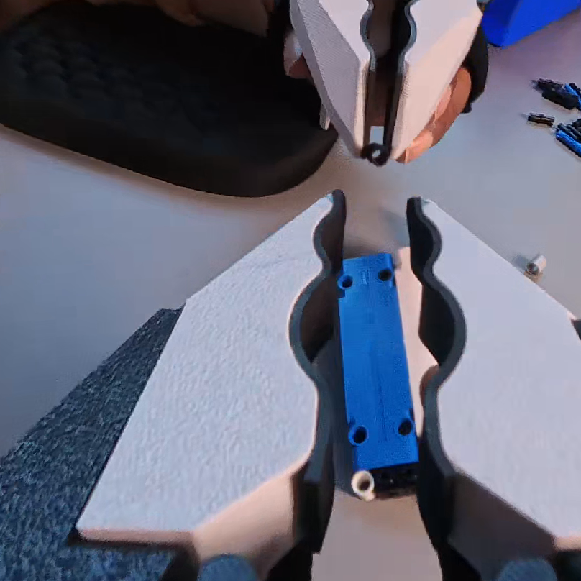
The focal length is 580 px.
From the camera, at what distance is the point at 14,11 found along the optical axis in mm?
364

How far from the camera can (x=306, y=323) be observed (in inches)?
3.89

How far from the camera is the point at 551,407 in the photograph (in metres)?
0.075

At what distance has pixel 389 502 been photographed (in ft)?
0.651

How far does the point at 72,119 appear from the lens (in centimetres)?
28.9

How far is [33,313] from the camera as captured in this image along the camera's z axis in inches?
9.45

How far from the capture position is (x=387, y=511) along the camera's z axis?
0.197 metres

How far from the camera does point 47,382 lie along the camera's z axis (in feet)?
0.730

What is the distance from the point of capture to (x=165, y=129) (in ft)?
0.935
